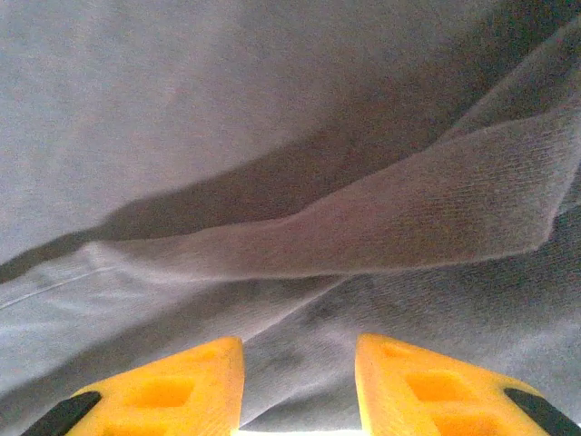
Operator: From the camera, how far is the point at (254,372)? (Unit: millimetres) Roughly is fine.
Robot: 148 mm
Operator: I need to know which is nearer the camera, the point at (393,278) or the point at (242,306).
Robot: The point at (393,278)
Operator: How far are the point at (242,306) and the point at (428,288) from each other? (Unit: millimetres) Roughly is fine.
Robot: 71 mm
Operator: The point at (151,302) to the point at (541,285), how far? (Unit: millimetres) Roughly is fine.
Robot: 151 mm
Operator: Find the distance between the point at (428,288) and the camera. (Unit: millimetres) Roughly is fine.
Robot: 117 mm
